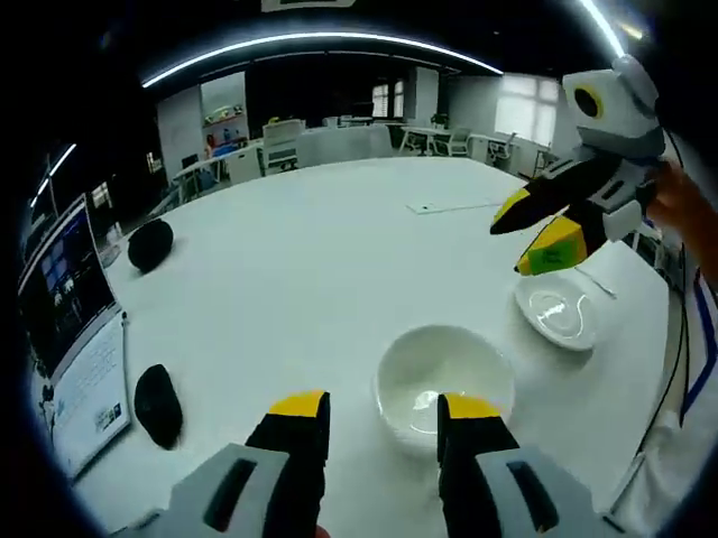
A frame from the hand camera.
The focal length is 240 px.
Estimate depth: point (436, 105). (Unit: m)
Answer:
Approximately 4.706 m
Guess how far point (481, 234) is from the lens. (Unit: m)
Answer:
Approximately 0.421 m
which is deeper point (472, 105) or point (209, 198)
Answer:
Point (472, 105)
Who's closer to the camera, point (190, 286) or point (424, 102)?
Answer:
Point (190, 286)
Report the point-to-point distance between point (481, 234) and point (436, 105). (Unit: m)
Answer:
Approximately 6.457 m
Distance between point (190, 286) and point (357, 220) please
(Unit: m)
Answer:
Approximately 0.338 m
